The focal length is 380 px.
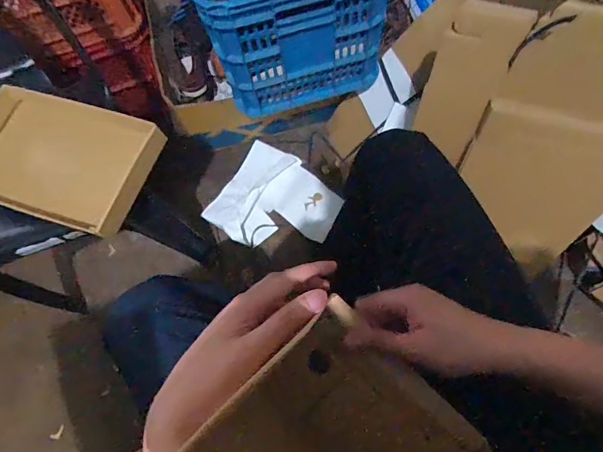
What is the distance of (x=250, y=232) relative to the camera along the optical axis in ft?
3.532

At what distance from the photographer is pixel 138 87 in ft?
3.211

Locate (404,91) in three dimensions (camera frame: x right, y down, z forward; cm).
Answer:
(24.1, -31.3, 86.8)

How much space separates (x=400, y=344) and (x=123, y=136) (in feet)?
1.927

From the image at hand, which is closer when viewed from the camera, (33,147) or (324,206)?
(33,147)

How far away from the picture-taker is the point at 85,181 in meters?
0.699

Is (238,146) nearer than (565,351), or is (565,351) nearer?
(565,351)

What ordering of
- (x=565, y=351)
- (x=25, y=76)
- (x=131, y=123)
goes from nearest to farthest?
1. (x=565, y=351)
2. (x=131, y=123)
3. (x=25, y=76)

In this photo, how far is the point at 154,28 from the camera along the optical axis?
98.3 cm

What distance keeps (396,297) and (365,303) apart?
0.101 ft

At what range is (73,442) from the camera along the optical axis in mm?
1003

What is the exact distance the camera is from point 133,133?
26.84 inches

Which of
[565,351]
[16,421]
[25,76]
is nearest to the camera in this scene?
[565,351]

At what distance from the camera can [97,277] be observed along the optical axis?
1.110 m

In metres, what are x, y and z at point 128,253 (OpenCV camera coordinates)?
(-0.495, 0.080, 1.130)

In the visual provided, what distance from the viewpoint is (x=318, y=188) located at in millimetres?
1110

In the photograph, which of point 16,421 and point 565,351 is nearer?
point 565,351

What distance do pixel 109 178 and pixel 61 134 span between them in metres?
0.136

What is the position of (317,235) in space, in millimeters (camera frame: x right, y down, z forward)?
(47, 28, 1081)

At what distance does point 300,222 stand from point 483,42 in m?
0.645

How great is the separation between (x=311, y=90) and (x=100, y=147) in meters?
0.457

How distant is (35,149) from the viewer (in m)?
0.737

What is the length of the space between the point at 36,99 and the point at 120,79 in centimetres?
25.2
